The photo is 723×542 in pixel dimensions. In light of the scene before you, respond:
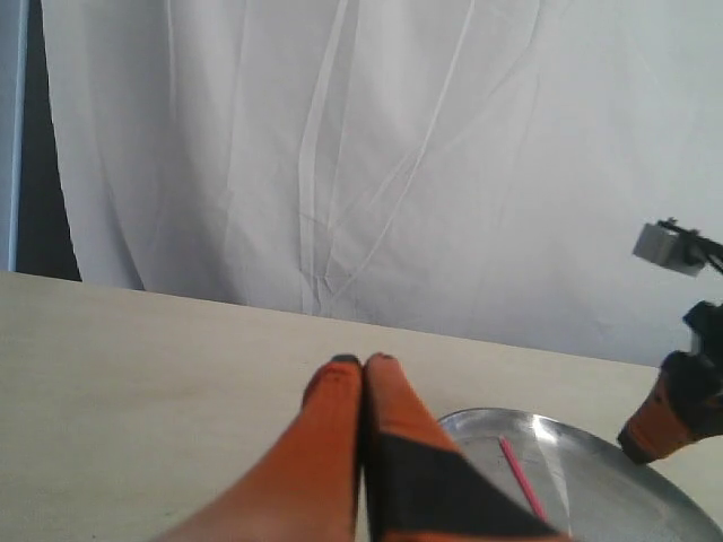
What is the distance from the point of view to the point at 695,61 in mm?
677

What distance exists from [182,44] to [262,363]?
1.335 ft

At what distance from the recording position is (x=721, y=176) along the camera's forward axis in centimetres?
72.0

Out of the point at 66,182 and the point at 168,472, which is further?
the point at 66,182

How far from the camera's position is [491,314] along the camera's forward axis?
807 millimetres

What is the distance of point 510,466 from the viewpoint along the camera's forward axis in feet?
1.450

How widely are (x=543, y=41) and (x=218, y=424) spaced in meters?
0.572

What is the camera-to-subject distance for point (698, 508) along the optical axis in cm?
39.6

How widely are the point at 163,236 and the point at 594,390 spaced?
59.3cm

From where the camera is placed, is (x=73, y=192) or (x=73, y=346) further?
(x=73, y=192)

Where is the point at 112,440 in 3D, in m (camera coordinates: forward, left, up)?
(0.419, 0.184, -0.146)

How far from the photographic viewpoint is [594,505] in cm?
41.1

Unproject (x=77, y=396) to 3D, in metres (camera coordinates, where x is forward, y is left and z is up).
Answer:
(0.459, 0.230, -0.123)

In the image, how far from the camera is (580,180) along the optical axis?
735mm

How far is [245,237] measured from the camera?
0.773 metres

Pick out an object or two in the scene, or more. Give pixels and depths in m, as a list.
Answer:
- plate [610, 484]: 0.432 m

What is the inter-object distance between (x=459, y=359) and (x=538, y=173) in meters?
0.269
